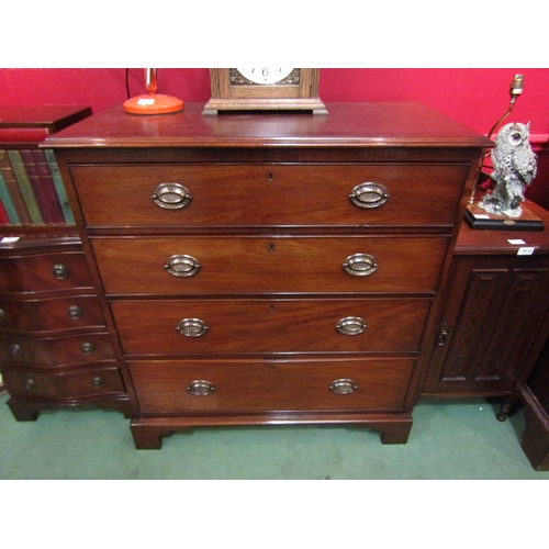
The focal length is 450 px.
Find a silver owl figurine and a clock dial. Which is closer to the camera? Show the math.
Silver owl figurine: at (511, 170), depth ≈ 143.9 cm
Clock dial: at (265, 75), depth ≈ 128.7 cm
Compare the depths: 128.7 < 143.9
Closer: clock dial
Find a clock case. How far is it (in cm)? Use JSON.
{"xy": [265, 93], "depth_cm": 131.0}
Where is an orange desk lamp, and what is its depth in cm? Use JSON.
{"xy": [153, 99], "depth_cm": 132.0}
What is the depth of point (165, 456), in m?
1.679
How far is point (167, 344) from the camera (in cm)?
143.9
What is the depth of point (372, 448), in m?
1.704
